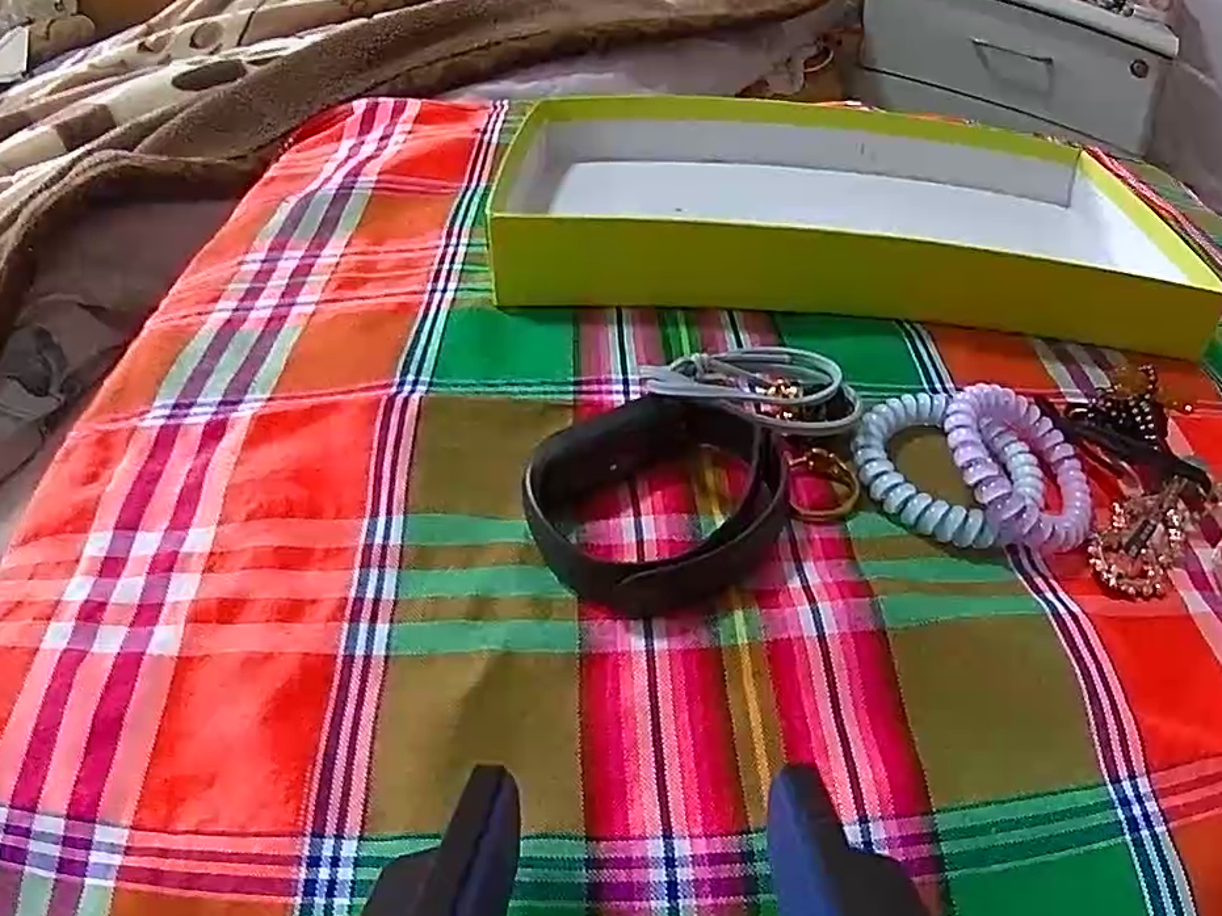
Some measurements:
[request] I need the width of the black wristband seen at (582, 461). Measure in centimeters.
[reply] My estimate is 6.2 cm.
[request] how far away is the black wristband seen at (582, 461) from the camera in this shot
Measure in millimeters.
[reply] Maybe 192 mm.
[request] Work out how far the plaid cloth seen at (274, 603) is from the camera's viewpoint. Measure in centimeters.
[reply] It's 17.3 cm away.
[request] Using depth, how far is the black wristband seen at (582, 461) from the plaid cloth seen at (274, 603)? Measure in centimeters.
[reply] Looks like 8.0 cm.
